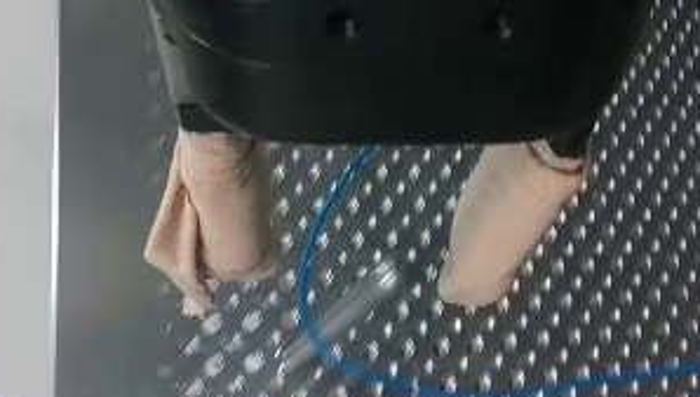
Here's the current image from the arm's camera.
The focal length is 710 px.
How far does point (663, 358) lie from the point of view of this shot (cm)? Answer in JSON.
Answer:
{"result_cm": 41.6}
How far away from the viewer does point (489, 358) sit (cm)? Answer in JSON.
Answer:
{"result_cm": 38.6}
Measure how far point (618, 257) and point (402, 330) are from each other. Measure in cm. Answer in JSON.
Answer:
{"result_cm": 14.8}
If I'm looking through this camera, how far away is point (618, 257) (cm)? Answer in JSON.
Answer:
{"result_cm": 43.3}
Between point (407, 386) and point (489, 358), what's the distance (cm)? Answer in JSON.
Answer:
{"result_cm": 5.1}
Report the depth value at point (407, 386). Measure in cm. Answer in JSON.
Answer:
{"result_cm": 36.5}
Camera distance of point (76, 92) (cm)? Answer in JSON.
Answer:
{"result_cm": 37.8}
